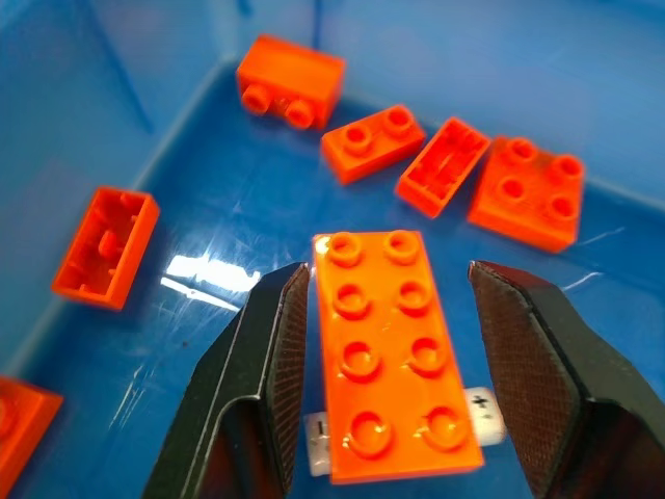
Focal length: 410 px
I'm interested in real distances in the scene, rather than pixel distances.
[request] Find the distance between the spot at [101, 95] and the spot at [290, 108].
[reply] about 6 cm
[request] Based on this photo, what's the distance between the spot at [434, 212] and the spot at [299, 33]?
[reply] about 8 cm
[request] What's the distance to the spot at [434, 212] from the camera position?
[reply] about 14 cm
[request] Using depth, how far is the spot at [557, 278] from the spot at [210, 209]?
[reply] about 12 cm
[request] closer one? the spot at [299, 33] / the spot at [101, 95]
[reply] the spot at [101, 95]
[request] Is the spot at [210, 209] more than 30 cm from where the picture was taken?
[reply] no
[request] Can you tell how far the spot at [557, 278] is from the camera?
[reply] about 14 cm
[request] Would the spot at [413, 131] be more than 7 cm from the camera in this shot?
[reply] yes
